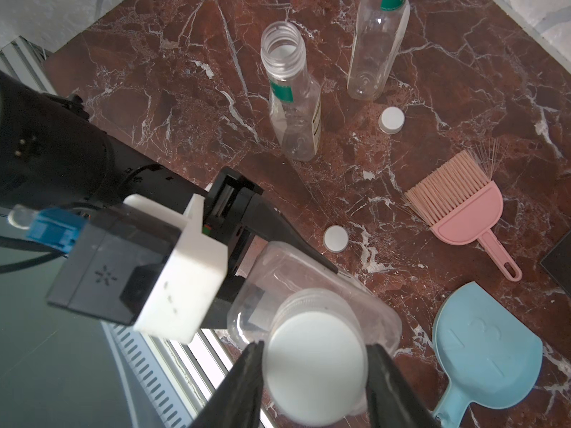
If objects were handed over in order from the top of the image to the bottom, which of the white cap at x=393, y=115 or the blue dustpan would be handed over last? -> The blue dustpan.
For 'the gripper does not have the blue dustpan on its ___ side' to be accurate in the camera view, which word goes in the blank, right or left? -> Left.
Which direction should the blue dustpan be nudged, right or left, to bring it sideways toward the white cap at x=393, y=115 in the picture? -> Left.
